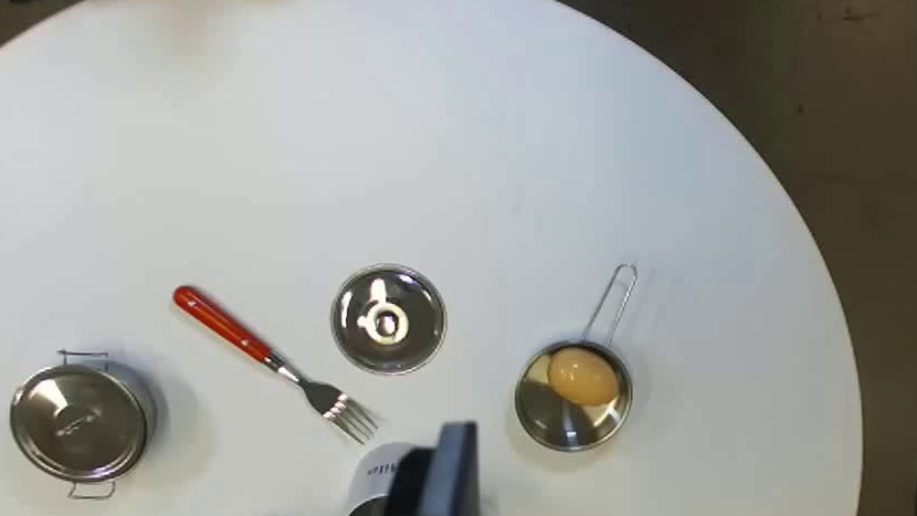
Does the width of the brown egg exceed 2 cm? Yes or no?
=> yes
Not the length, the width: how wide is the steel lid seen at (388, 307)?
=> roughly 9.2 cm
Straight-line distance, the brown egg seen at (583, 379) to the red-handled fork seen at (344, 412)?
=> roughly 20.4 cm
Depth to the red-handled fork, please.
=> roughly 68.1 cm
